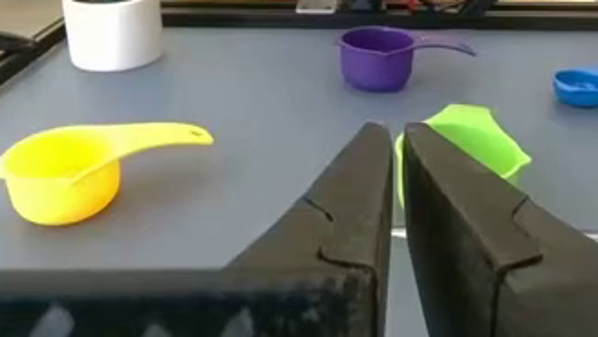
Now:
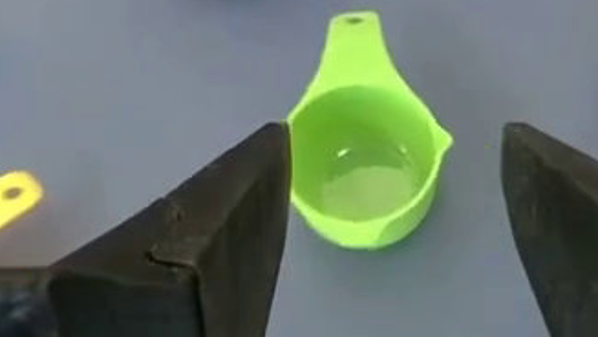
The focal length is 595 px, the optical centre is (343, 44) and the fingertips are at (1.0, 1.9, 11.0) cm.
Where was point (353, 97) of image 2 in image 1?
[457, 133]
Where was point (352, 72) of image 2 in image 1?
[459, 120]
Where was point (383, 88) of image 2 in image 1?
[482, 130]
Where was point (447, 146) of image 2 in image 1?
[526, 162]
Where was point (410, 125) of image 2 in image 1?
[495, 149]
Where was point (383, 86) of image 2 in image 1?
[482, 129]
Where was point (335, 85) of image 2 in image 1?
[443, 121]
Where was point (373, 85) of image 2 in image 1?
[475, 127]
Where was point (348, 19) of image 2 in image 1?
[464, 106]
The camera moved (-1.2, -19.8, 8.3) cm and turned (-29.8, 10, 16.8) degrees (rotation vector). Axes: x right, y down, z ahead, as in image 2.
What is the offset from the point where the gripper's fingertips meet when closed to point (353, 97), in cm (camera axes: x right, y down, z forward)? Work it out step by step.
Match in image 1: (457, 133)
Lens distortion: small
Corrected for the turn = (457, 133) rotated by (29.8, -10, -16.8) degrees = (329, -207)
Shift in y = -207 − 97 = -304 px
Pixels from centre = -207 − 44 = -251 px
Depth = (focal length × move down − pixels from centre × move ahead) ÷ shift = (595 × (-19.8) − (-251) × 8.3) ÷ (-304) = (-11781 − (-2083.3)) ÷ (-304) = -9697.7 ÷ (-304) = 31.9 cm
Right of the camera = (x − centre x) × depth ÷ focal length = (353 − 343) × 31.9 ÷ 595 = 0.5 cm
Down from the camera = (y − centre y) × depth ÷ focal length = (97 − 44) × 31.9 ÷ 595 = 2.8 cm
Offset = (right, down, depth) − fingertips = (0.5, 2.8, 31.9) − (1.0, 1.9, 11.0) = (-0.5, 0.9, 20.9) cm
Between the fingers? no
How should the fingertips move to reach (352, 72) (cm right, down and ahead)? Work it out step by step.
Match in image 1: (459, 120)
Lens distortion: small
Corrected for the turn = (459, 120) rotated by (29.8, -10, -16.8) degrees = (328, -222)
Shift in y = -222 − 72 = -294 px
Pixels from centre = -222 − 44 = -266 px
Depth = (focal length × move down − pixels from centre × move ahead) ÷ shift = (595 × (-19.8) − (-266) × 8.3) ÷ (-294) = (-11781 − (-2207.8)) ÷ (-294) = -9573.2 ÷ (-294) = 32.6 cm
Right of the camera = (x − centre x) × depth ÷ focal length = (352 − 343) × 32.6 ÷ 595 = 0.5 cm
Down from the camera = (y − centre y) × depth ÷ focal length = (72 − 44) × 32.6 ÷ 595 = 1.5 cm
Offset = (right, down, depth) − fingertips = (0.5, 1.5, 32.6) − (1.0, 1.9, 11.0) = (-0.5, -0.4, 21.6) cm
Between the fingers? no
